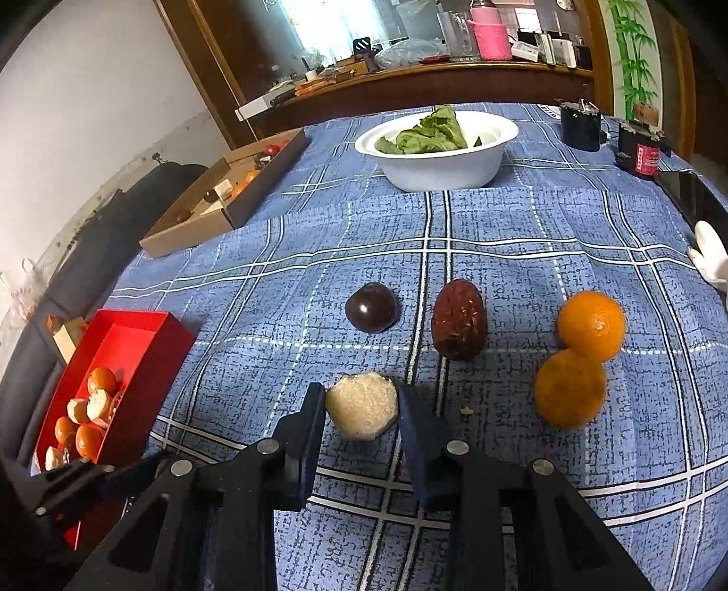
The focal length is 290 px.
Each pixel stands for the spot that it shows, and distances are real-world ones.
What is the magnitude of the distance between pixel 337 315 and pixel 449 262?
0.079 metres

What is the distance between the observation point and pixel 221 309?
0.227m

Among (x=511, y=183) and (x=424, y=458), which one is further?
(x=511, y=183)

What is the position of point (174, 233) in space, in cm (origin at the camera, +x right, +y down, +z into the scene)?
(-25.5, -8.9, 32.7)

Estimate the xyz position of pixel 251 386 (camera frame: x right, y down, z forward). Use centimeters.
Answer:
(-6.9, 5.5, 16.1)

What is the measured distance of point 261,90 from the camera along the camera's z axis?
0.934 metres

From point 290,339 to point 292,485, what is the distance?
118 millimetres

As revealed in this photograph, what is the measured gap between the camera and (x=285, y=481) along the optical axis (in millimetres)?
65

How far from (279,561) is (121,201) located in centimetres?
140.3

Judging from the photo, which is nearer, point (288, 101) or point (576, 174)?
point (576, 174)

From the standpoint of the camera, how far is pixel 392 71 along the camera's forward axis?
0.576m

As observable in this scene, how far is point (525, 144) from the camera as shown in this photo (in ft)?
0.927

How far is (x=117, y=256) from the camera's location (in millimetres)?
851

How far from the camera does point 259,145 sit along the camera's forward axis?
1.682 ft

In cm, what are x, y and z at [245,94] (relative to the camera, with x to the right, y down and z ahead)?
(-47.3, -83.5, 90.5)

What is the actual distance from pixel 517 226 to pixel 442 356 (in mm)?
122

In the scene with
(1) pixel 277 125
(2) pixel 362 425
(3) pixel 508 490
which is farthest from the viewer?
(1) pixel 277 125

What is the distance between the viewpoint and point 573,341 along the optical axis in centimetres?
10.3

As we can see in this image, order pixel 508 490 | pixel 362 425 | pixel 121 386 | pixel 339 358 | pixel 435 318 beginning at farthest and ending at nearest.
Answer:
1. pixel 121 386
2. pixel 339 358
3. pixel 435 318
4. pixel 362 425
5. pixel 508 490

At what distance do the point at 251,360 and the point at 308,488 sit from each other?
12.2cm

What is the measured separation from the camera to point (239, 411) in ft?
0.494

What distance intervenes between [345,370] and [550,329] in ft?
0.372

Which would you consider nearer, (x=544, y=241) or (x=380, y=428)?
(x=380, y=428)
